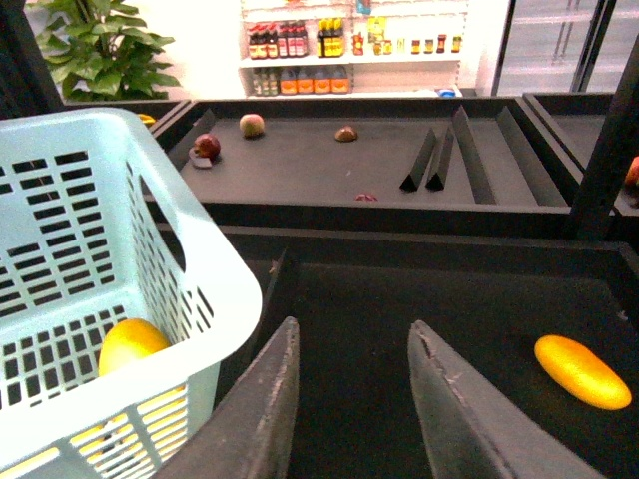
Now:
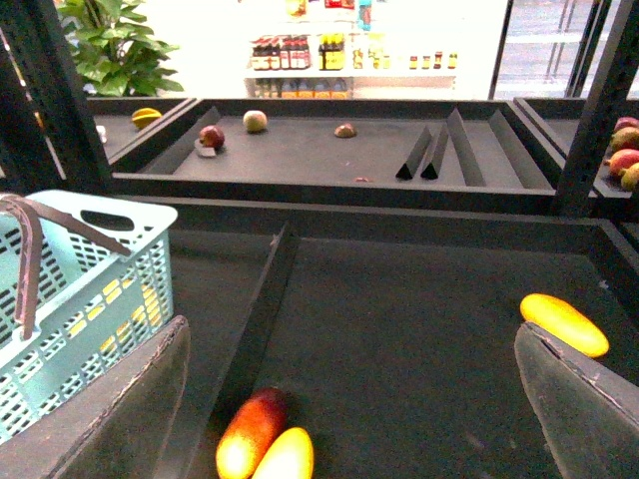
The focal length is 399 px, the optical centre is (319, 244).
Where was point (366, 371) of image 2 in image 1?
[372, 426]
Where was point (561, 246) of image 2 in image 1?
[576, 272]
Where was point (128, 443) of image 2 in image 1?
on the gripper
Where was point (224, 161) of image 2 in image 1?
[220, 172]
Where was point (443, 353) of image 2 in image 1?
hidden
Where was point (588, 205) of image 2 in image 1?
[606, 225]
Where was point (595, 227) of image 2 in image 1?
[614, 252]
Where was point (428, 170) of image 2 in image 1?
[434, 180]
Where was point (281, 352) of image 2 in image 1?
hidden
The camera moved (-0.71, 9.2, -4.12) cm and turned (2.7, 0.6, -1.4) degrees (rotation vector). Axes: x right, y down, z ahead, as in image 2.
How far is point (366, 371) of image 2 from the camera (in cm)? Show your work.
Match in image 1: (372, 426)
Lens distortion: small
Corrected for the turn = (372, 426) rotated by (-2.7, -0.6, 1.4) degrees = (364, 450)
Shift in y = 450 - 371 = 79 px
Pixels from centre = 450 - 244 = 206 px
Depth = (focal length * move down - pixels from centre * move ahead) / shift = (399 * 9.2 - 206 * (-4.12)) / 79 = (3670.8 - (-848.72)) / 79 = 4519.52 / 79 = 57.2 cm
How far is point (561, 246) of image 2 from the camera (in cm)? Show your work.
Match in image 1: (576, 272)
Lens distortion: small
Corrected for the turn = (576, 272) rotated by (-2.7, -0.6, 1.4) degrees = (570, 297)
Shift in y = 297 - 246 = 51 px
Pixels from centre = 297 - 244 = 53 px
Depth = (focal length * move down - pixels from centre * move ahead) / shift = (399 * 9.2 - 53 * (-4.12)) / 51 = (3670.8 - (-218.36)) / 51 = 3889.16 / 51 = 76.3 cm
